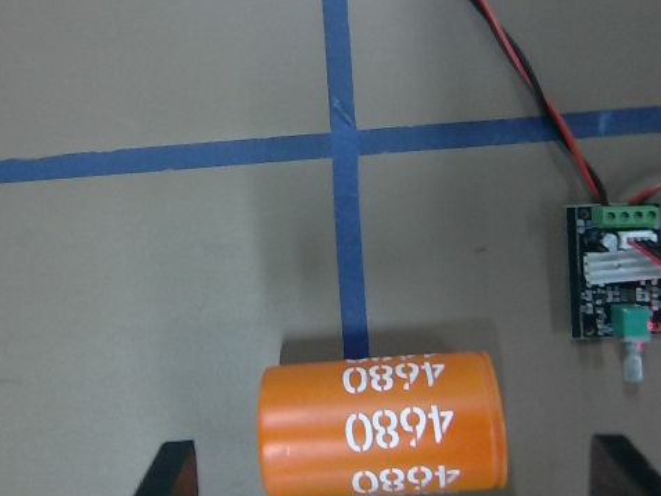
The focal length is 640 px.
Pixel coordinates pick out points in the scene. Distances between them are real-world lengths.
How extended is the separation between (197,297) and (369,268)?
0.070 m

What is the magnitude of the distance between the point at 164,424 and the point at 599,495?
0.578ft

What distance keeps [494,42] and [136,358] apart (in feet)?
0.622

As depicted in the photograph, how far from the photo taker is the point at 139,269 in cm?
26.1

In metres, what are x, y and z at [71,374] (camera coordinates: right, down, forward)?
(-0.106, 0.052, 0.266)

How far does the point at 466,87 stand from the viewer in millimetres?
247

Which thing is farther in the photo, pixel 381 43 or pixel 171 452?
pixel 381 43

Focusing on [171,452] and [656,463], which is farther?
[656,463]

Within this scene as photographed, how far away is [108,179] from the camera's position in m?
0.260

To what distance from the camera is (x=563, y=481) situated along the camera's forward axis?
252 millimetres

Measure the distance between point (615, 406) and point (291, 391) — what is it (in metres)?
0.127

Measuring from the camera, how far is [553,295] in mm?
249

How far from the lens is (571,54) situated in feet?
0.798

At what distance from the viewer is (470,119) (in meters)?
0.248

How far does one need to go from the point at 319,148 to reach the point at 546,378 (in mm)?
126

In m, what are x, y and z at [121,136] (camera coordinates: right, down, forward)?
(-0.085, -0.045, 0.259)

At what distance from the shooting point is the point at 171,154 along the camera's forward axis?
0.845 ft

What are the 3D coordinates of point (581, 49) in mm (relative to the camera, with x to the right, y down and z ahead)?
(96, -76, 243)

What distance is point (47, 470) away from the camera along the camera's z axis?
26.8cm

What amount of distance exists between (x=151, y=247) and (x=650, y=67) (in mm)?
207

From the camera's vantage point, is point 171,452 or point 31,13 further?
point 31,13
